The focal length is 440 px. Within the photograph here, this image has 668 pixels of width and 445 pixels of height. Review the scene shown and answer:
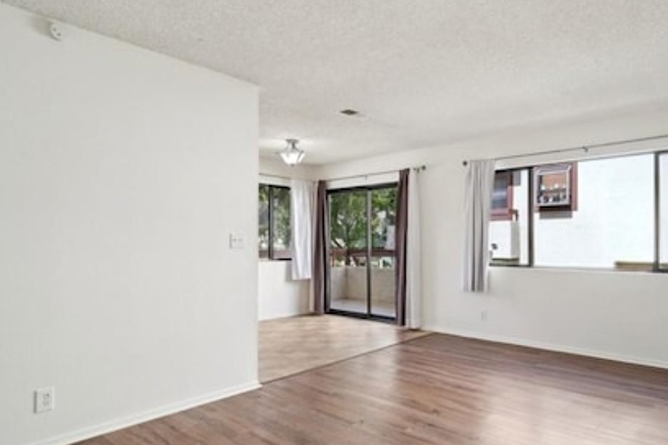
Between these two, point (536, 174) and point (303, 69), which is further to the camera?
point (536, 174)

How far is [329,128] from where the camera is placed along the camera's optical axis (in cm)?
515

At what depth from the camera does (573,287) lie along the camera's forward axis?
4.43 m

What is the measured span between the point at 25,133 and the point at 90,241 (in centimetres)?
69

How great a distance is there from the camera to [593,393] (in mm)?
3178

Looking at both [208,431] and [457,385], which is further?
[457,385]

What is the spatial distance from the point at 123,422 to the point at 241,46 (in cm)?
259

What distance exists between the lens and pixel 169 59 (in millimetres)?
3345

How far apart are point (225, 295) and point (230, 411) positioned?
867 millimetres

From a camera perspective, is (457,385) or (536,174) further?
(536,174)

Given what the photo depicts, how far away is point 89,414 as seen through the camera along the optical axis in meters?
2.88

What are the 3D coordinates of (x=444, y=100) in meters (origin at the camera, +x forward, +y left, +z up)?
(4.02, -1.04, 1.11)

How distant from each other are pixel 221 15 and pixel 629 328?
14.5ft

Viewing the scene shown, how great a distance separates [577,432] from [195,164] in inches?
126

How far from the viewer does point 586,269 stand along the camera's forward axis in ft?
14.4

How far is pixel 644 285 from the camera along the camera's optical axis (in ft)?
12.9

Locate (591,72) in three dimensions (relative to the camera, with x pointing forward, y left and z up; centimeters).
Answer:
(318, -197, 114)

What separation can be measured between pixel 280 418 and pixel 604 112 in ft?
13.2

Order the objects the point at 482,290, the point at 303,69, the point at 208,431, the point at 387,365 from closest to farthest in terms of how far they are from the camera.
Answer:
the point at 208,431
the point at 303,69
the point at 387,365
the point at 482,290

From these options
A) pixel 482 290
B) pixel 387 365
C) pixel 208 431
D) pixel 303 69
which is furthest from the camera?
pixel 482 290

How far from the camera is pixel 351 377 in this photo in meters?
3.87

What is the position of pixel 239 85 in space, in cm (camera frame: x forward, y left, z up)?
(371, 72, 108)

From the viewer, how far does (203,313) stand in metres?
3.43
